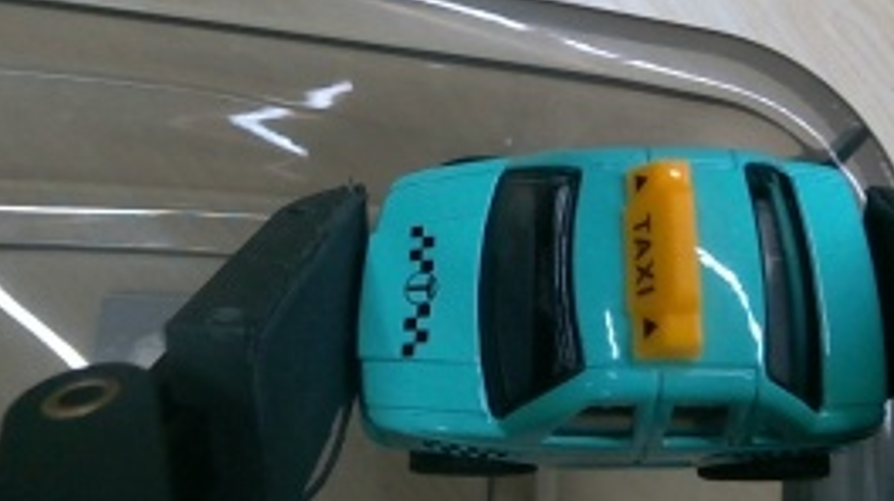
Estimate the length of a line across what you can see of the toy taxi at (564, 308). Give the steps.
Real size: about 5.4 cm
Edge pixels: (360, 308), (878, 308)
Size in pixels = 878 - 360 = 518 px
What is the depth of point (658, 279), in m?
0.069
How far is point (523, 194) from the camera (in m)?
0.077
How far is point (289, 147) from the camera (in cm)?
21.0
